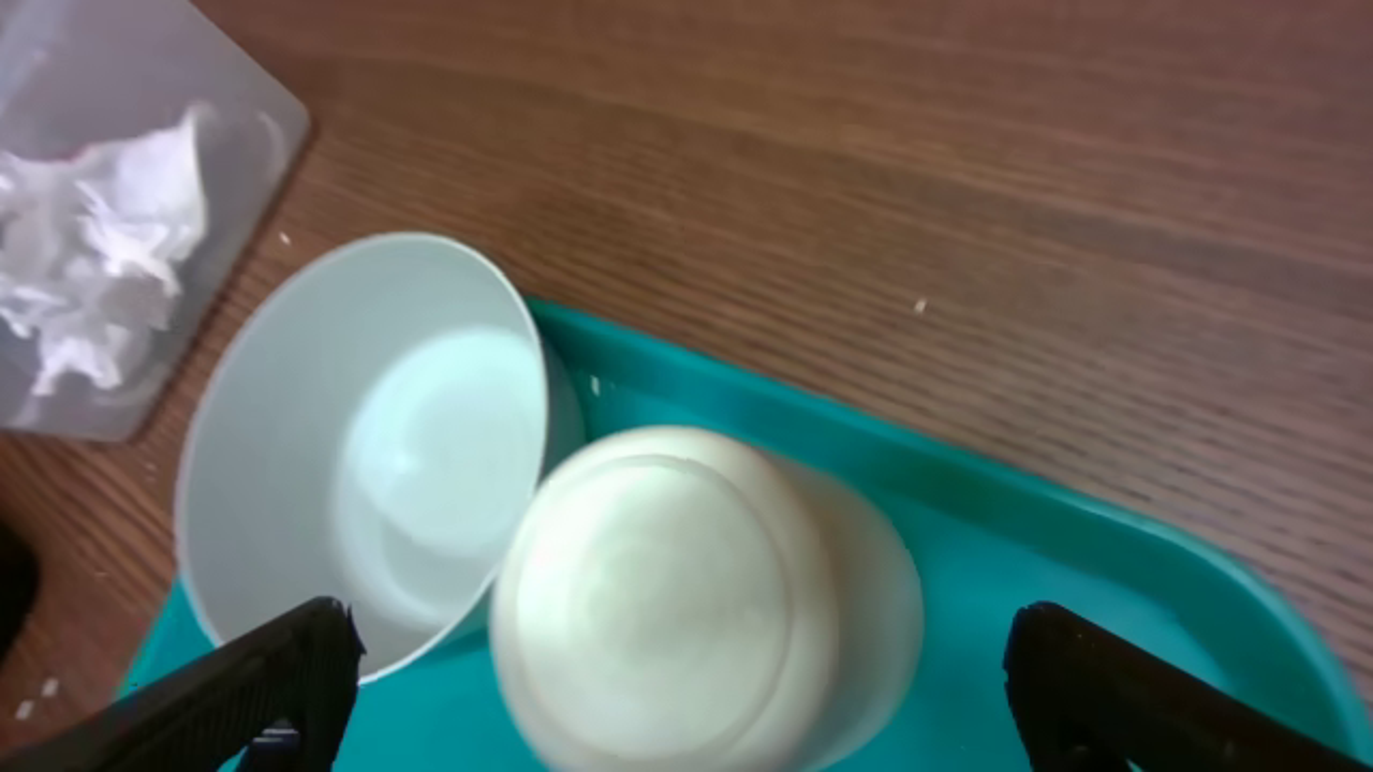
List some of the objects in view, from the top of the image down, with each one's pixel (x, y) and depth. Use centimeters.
clear plastic container: [76, 73], 22.5 cm
crumpled white tissue: [93, 243], 26.5 cm
white plastic cup: [378, 436], 23.1 cm
teal tray: [987, 539], 16.5 cm
white lidded jar: [668, 597], 10.1 cm

